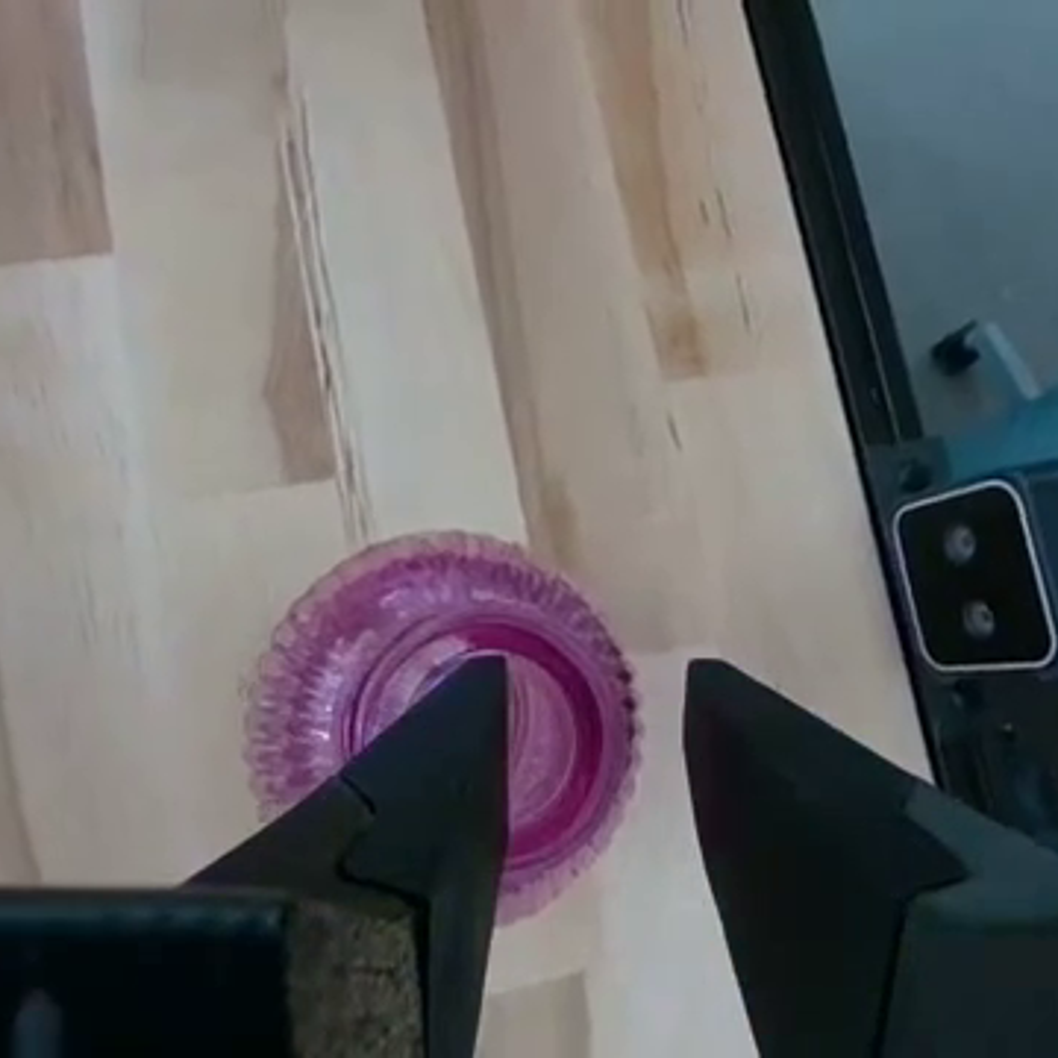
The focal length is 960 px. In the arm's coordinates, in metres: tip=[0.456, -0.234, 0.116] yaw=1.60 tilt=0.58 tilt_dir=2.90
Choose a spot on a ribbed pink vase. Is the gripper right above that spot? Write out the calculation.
Ribbed pink vase: pixel (433, 601)
Where the gripper would land: (557, 710)
Offset right in the picture: about -0.018 m
Offset up in the picture: about 0.017 m
Picture right, in the arm's axes = (cos(yaw), sin(yaw)) = (cos(1.60), sin(1.60)) = (-0.029, 1.000)
Picture up, in the arm's axes = (-sin(yaw), cos(yaw)) = (-1.000, -0.029)
Move = offset right * picture right + offset up * picture up = -0.018 * (-0.029, 1.000) + 0.017 * (-1.000, -0.029) = (-0.016, -0.018) m
New position = tip + move = (0.456, -0.234) + (-0.016, -0.018) = (0.440, -0.252) m
Length of the move = sqrt((-0.016)^2 + (-0.018)^2) = 0.024 m
Lined up (within 0.02 m)? 0.024 >= 0.02, so no
